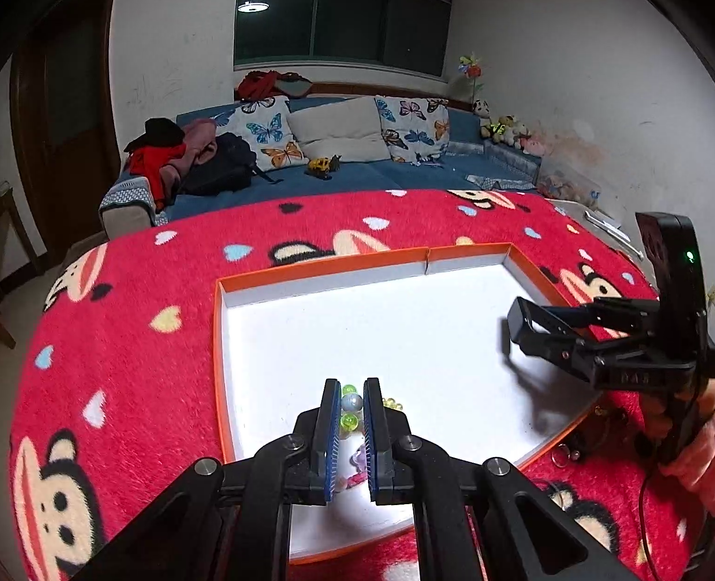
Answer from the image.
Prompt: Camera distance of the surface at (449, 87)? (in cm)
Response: 229.8

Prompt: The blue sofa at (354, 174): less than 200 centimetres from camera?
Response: yep

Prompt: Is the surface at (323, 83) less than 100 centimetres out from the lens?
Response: nope

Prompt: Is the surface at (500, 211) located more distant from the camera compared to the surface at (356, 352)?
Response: yep

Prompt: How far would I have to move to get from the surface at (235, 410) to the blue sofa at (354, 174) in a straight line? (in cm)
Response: 140.4

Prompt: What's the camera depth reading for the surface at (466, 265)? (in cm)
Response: 28.6

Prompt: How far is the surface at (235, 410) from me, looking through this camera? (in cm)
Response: 15.5

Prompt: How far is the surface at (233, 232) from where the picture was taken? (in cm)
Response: 30.8

